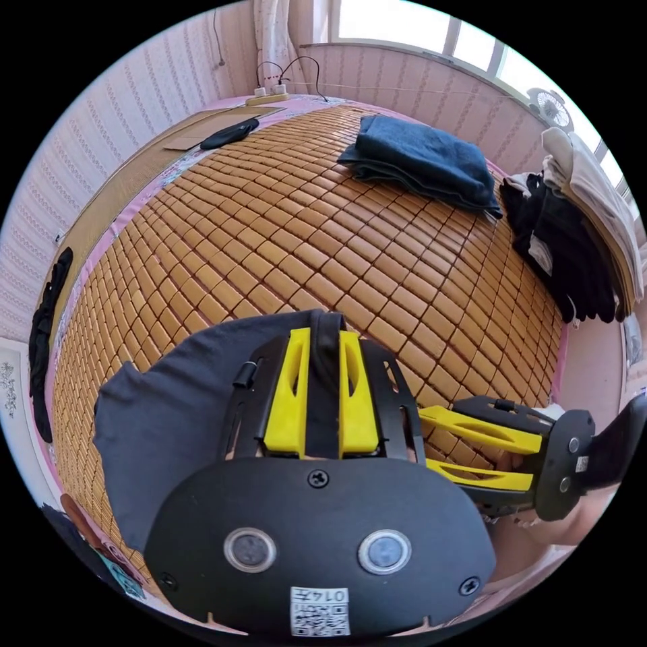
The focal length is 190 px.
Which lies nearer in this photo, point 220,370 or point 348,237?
point 220,370

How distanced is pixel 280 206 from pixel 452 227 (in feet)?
0.895

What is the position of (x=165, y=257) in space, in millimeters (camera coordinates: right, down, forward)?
(-254, -116, 223)

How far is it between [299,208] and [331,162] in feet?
0.498

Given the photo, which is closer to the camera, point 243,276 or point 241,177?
point 243,276

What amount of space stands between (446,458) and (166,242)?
50.7 centimetres

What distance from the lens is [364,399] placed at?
0.077m

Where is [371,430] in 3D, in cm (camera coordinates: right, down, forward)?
(1.8, 3.8, 6.5)

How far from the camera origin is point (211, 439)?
6.39 inches

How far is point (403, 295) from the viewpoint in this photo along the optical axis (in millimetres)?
208

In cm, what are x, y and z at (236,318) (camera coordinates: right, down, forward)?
(-10.1, -1.3, 20.1)

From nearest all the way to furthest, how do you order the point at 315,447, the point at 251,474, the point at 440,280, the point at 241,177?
the point at 251,474
the point at 315,447
the point at 440,280
the point at 241,177

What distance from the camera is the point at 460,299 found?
207mm

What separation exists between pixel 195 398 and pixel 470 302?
1.168ft

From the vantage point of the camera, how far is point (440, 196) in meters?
0.238

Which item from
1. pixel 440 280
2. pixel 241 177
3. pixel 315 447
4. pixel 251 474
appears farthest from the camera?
pixel 241 177

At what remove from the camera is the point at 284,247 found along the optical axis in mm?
224

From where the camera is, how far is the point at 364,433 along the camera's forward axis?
6.4 cm

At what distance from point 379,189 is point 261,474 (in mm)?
364

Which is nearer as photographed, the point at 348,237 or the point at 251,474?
the point at 251,474

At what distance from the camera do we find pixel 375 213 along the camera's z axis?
240mm

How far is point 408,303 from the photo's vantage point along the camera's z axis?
0.675 ft

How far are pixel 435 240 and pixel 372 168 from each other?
150 millimetres
